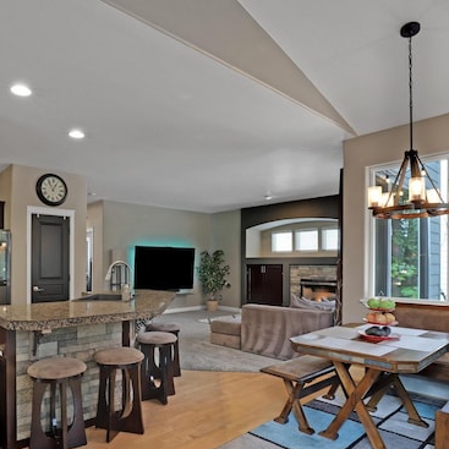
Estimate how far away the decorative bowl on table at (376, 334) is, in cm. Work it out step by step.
Edge pixels: (358, 335), (397, 335)
True size ≈ 31.4 cm
Apparent size = 397 − 358 = 39 px
Focal length ≈ 380 px
Depth = focal length × true size / apparent size = 380 × 31.4 / 39 = 305.9 cm
